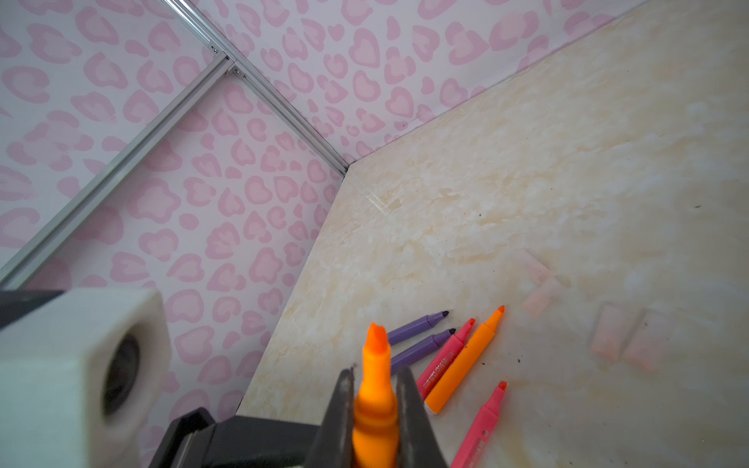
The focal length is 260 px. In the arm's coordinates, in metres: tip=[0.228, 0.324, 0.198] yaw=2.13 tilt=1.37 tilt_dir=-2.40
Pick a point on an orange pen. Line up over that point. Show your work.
Orange pen: at (374, 405)
Spot straight below the gripper: (369, 384)
Offset right in the picture ≈ 0.015 m
Offset up in the picture ≈ -0.012 m
Picture right, in the arm's axes = (cos(yaw), sin(yaw)) = (cos(2.13), sin(2.13)) = (-0.531, 0.848)
Picture up, in the arm's axes = (-sin(yaw), cos(yaw)) = (-0.848, -0.531)
Move = offset right * picture right + offset up * picture up = 0.015 * (-0.531, 0.848) + (-0.012) * (-0.848, -0.531) = (0.002, 0.019) m
Target = tip + move = (0.228, 0.324) + (0.002, 0.019) = (0.230, 0.343) m
Distance to move = sqrt(0.002^2 + 0.019^2) = 0.019 m
Lined up already (within 0.02 m)? 0.019 < 0.02, so yes
